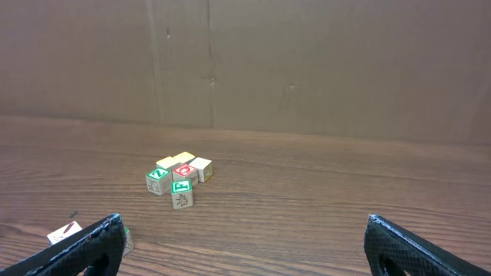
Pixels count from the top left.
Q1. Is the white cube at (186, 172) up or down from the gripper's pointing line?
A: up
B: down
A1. B: down

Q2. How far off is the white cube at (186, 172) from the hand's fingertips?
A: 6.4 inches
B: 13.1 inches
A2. B: 13.1 inches

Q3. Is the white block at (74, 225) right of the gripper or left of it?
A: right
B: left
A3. B: left

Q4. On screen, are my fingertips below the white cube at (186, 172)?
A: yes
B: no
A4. A: yes

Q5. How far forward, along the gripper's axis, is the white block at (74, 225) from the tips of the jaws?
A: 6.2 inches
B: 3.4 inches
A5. A: 6.2 inches

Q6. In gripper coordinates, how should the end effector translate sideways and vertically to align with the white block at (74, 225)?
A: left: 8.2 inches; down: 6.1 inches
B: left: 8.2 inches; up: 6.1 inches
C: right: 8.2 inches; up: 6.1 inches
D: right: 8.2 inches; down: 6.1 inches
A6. A: left: 8.2 inches; down: 6.1 inches

